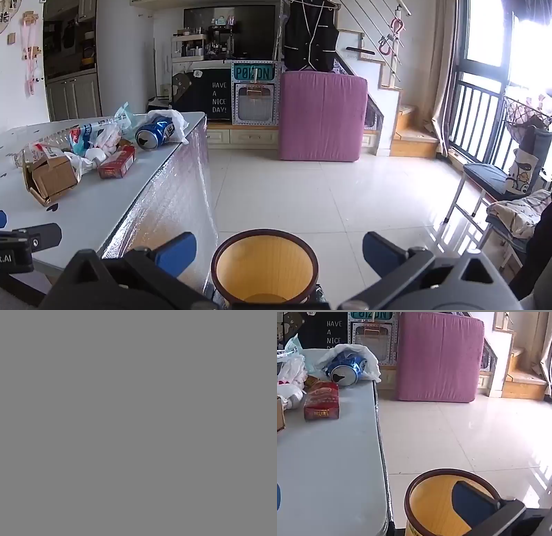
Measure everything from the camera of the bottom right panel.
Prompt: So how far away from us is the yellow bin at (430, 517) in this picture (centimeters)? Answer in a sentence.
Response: The yellow bin at (430, 517) is at a depth of 74.2 centimeters.

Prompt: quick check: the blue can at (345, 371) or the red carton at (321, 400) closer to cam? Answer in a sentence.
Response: Between the blue can at (345, 371) and the red carton at (321, 400), the one closer to the camera is the red carton.

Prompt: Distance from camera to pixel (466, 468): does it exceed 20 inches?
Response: yep

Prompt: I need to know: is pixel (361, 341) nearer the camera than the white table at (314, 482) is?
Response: nope

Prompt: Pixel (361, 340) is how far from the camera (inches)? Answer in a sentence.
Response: Pixel (361, 340) lies at roughly 82.1 inches from the camera.

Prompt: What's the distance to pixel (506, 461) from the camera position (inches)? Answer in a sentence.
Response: Along the camera's viewing axis, pixel (506, 461) is 64.4 inches out.

